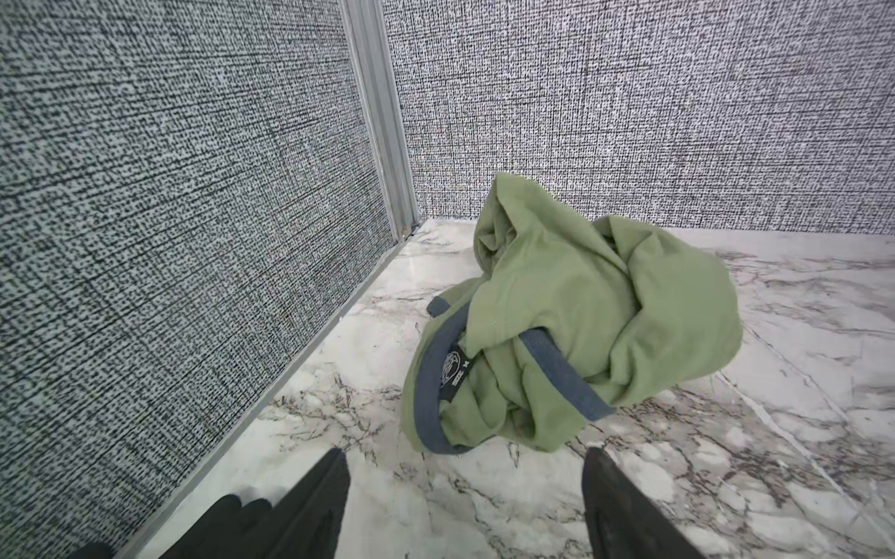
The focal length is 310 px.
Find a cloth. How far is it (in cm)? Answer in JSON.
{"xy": [557, 315], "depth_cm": 17.9}
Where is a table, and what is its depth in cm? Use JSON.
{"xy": [726, 436], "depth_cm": 20.6}
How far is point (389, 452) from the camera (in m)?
0.22
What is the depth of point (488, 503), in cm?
19.1
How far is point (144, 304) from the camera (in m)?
0.24
